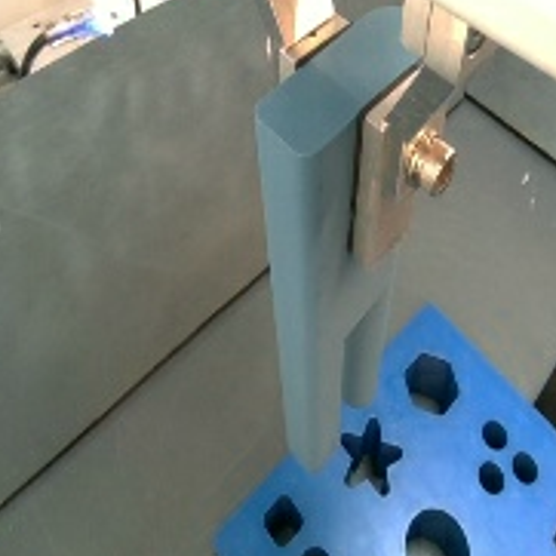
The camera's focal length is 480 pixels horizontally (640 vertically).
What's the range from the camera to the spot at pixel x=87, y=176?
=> 40.6 centimetres
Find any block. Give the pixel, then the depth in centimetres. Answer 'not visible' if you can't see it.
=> x=450, y=523, 32.3 centimetres
